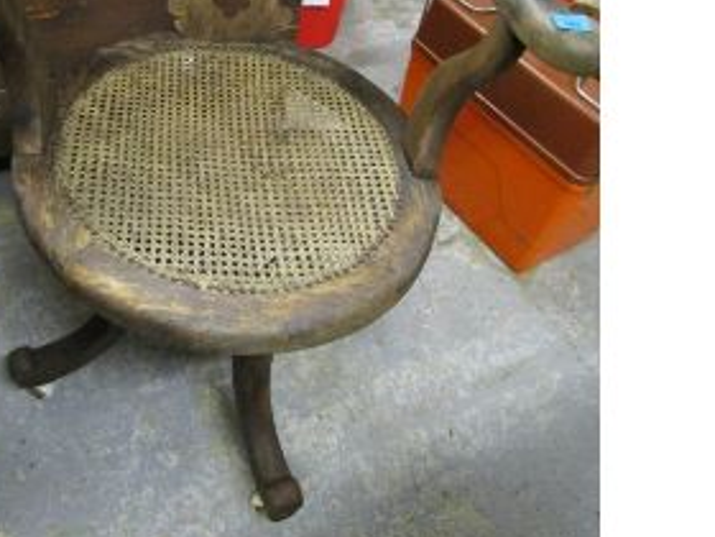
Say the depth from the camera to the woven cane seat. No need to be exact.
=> 955mm
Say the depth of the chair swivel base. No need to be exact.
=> 1150mm
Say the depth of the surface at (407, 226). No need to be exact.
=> 945mm
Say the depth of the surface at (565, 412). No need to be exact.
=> 1297mm
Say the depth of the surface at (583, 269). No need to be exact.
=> 1485mm
